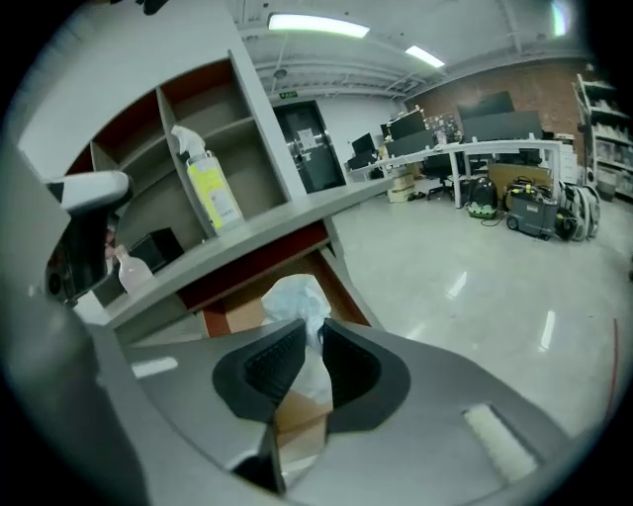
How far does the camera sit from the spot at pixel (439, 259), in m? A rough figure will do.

Approximately 0.88 meters.

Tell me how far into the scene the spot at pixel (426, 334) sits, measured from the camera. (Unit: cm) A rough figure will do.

I'd say 52 centimeters.

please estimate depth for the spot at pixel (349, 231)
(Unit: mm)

Somewhere near 1918 millimeters.

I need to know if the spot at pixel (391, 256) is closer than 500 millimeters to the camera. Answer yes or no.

No.

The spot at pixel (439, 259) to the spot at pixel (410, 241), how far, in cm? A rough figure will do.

~37 centimeters

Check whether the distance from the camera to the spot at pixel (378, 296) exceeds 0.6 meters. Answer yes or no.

Yes.

